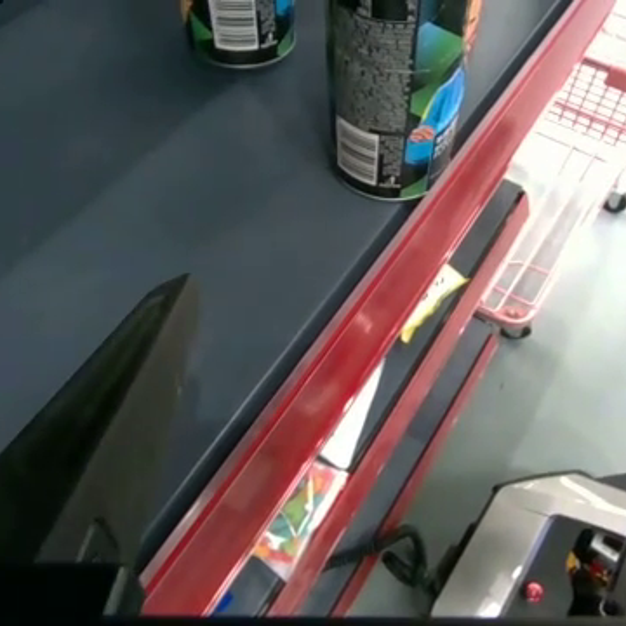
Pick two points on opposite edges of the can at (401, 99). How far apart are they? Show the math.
Actual size ≈ 6.2 cm
Opposite edges: (332, 99), (461, 99)
Size in pixels = 461 − 332 = 129 px
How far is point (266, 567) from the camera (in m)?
0.589
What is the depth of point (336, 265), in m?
0.284
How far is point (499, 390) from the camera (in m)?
1.296
